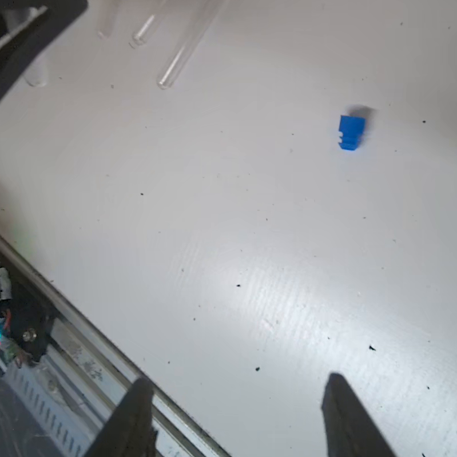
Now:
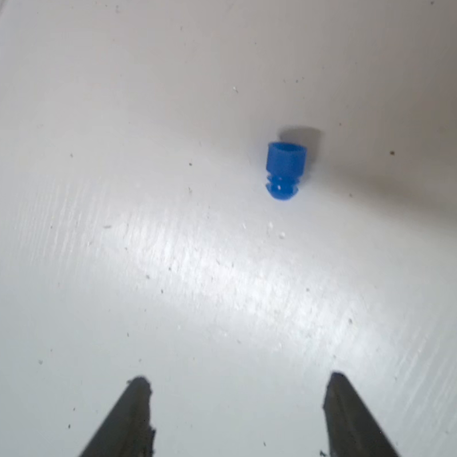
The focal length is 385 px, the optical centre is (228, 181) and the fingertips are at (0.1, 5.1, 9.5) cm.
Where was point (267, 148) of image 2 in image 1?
[339, 118]
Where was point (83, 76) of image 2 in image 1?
[235, 83]
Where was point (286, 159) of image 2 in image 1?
[348, 122]
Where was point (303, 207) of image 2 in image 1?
[361, 155]
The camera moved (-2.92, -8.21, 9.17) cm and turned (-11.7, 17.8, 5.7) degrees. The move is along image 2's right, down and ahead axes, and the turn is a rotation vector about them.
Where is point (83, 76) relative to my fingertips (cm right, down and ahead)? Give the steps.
Same point in image 1: (235, 83)
Lens distortion: small, but non-square pixels can throw off triangulation
Estimated depth ≈ 18.4 cm
Right of the camera ≈ -7.0 cm
Down from the camera ≈ -4.7 cm
From the fingertips = (right, down, depth) − fingertips = (-7.0, -4.7, 18.4) − (0.1, 5.1, 9.5) = (-7.1, -9.8, 8.9) cm
Between the fingers? no
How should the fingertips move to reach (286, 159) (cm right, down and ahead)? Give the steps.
Same point in image 1: (348, 122)
Lens distortion: small
Corrected for the turn = (348, 122) rotated by (11.7, -17.8, -5.7) degrees = (217, 36)
Parallax in y = 36 − 159 = -123 px
Pixels from centre = 36 − 181 = -145 px
Depth = (focal length × move down − pixels from centre × move ahead) / parallax = (385 × (-8.21) − (-145) × 9.17) / (-123) = (-3160.85 − (-1329.65)) / (-123) = -1831.2 / (-123) = 14.9 cm
Right of the camera = (x − centre x) × depth / focal length = (286 − 228) × 14.9 / 385 = 2.2 cm
Down from the camera = (y − centre y) × depth / focal length = (159 − 181) × 14.9 / 385 = -0.9 cm
From the fingertips = (right, down, depth) − fingertips = (2.2, -0.9, 14.9) − (0.1, 5.1, 9.5) = (2.1, -6.0, 5.4) cm
Between the fingers? no
